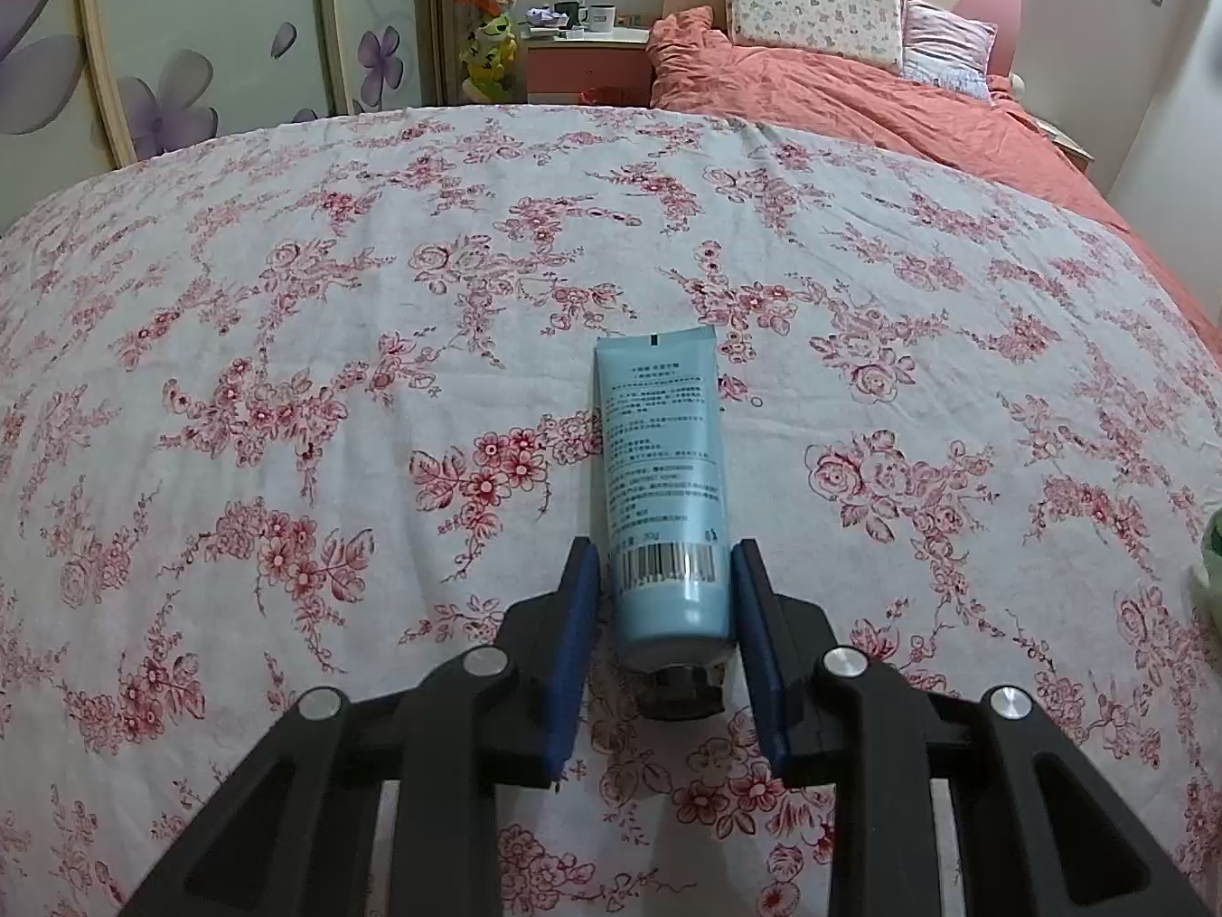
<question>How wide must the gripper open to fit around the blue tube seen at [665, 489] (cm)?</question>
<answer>2.7 cm</answer>
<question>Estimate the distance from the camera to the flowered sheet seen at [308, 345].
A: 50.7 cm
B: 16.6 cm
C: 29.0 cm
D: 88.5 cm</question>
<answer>B: 16.6 cm</answer>
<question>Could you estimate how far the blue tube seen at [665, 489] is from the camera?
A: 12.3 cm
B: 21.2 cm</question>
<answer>A: 12.3 cm</answer>
